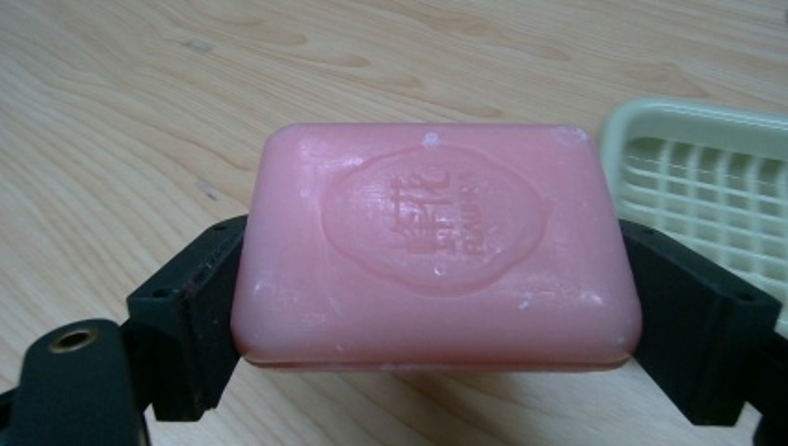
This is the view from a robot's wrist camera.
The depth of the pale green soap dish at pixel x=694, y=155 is 15.3 cm.
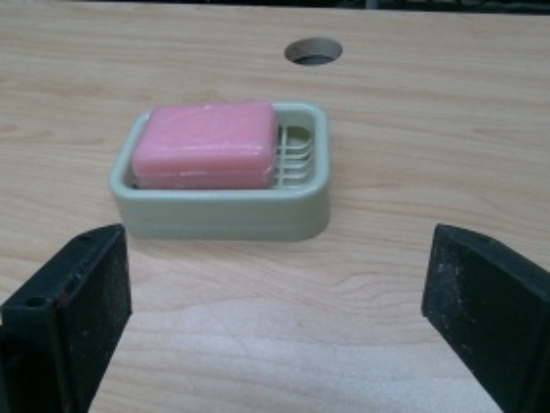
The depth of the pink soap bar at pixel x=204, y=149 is 22.5 cm.
